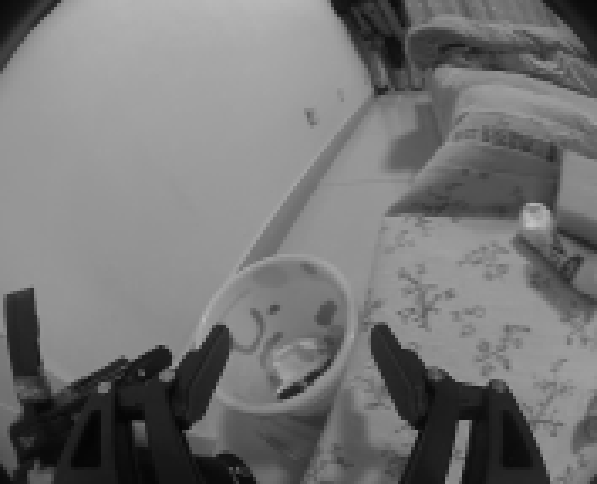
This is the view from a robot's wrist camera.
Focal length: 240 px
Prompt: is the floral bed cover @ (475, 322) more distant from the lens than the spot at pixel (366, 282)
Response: No

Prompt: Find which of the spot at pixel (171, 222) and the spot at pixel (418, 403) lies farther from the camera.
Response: The spot at pixel (171, 222)

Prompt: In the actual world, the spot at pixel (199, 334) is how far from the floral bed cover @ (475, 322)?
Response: 276 mm

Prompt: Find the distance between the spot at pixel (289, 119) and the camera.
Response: 906 mm

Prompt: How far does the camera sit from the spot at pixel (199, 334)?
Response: 248 mm

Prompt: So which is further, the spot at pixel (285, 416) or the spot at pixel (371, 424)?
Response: The spot at pixel (285, 416)

